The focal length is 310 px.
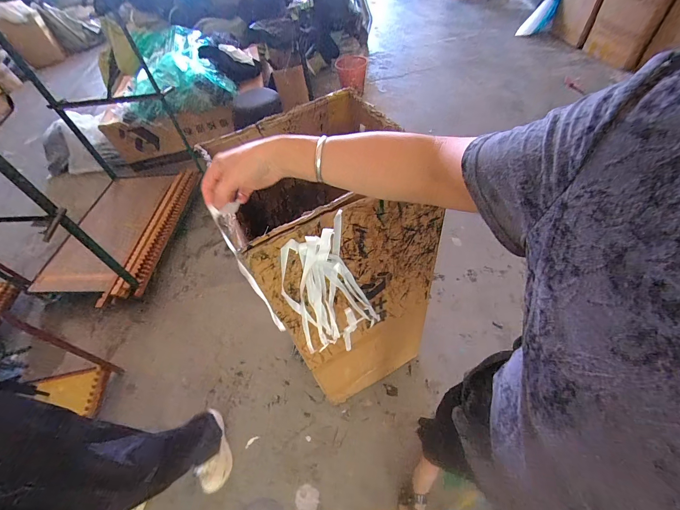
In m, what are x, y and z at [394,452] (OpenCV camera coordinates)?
(0.198, 0.722, 1.127)

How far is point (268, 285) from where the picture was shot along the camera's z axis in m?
0.591

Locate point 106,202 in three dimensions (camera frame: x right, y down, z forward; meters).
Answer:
(-1.605, -0.363, 2.106)

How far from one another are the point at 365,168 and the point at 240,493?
1.259m

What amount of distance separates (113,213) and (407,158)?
7.807ft

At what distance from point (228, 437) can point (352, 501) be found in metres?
0.514

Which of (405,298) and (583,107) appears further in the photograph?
(405,298)

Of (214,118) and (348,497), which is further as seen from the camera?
(214,118)

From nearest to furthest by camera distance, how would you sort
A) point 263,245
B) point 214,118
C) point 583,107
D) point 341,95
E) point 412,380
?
point 583,107 → point 263,245 → point 341,95 → point 412,380 → point 214,118

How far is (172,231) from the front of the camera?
1.776 m

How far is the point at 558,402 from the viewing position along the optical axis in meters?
0.209

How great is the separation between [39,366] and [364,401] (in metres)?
1.409

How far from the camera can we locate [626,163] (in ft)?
0.590

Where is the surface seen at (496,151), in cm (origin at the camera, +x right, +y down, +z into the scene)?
(14.1, -9.3, 27.7)

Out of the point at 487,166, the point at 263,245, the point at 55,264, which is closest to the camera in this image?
the point at 487,166

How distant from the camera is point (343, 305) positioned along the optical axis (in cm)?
77.5

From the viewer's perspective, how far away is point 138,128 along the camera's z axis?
6.742 ft

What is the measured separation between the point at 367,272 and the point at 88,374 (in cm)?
148.8

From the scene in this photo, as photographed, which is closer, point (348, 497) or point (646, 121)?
point (646, 121)

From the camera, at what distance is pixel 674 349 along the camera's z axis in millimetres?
165

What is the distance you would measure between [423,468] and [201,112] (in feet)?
7.596

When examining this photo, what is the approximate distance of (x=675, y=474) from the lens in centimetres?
16.5

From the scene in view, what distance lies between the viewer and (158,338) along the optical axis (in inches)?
61.94
